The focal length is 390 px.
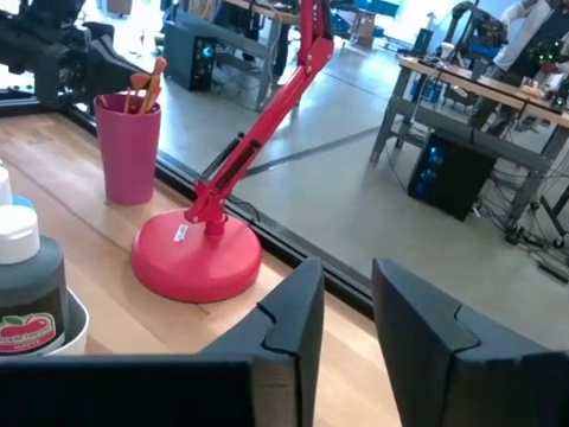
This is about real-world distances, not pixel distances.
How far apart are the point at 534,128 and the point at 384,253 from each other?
1.675 meters

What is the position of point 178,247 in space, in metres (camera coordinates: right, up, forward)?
(-0.118, -0.038, 0.447)

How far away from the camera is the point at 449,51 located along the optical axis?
8.486 feet

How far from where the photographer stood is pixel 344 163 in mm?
2940

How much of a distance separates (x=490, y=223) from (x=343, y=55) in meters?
3.144

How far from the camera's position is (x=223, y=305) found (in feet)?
1.392

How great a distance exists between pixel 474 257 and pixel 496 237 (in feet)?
1.332

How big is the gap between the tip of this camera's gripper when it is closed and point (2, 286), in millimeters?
207

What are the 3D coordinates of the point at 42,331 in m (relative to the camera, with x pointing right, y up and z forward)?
(-0.147, -0.072, 0.248)

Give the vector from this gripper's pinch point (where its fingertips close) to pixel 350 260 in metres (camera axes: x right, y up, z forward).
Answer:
(0.318, -0.220, 1.842)

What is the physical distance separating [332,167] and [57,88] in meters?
2.514

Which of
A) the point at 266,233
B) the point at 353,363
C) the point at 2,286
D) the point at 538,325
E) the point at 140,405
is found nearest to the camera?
the point at 140,405

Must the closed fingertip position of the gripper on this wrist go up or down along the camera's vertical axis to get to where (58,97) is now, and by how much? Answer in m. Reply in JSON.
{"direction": "up", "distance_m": 0.132}

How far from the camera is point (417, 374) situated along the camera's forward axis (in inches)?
2.96

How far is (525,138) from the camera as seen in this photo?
273.0 centimetres

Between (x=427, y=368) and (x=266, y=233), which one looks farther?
(x=266, y=233)

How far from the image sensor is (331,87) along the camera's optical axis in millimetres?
4666

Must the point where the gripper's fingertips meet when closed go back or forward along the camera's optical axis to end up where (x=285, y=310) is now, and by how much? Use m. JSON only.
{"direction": "back", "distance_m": 0.035}

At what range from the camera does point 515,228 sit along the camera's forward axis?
99.15 inches

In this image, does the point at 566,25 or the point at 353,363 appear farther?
the point at 566,25

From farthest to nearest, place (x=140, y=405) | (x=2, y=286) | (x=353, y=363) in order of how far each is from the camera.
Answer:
(x=353, y=363) > (x=2, y=286) > (x=140, y=405)

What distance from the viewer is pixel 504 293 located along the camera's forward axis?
1965mm

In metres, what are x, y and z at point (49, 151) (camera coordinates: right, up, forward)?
(-0.351, 0.093, 0.608)

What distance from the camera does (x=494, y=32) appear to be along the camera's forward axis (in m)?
2.546

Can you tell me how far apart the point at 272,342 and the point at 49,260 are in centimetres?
21.8

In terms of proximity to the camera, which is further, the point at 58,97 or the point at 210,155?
the point at 210,155

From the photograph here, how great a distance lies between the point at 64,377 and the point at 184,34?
12.161 ft
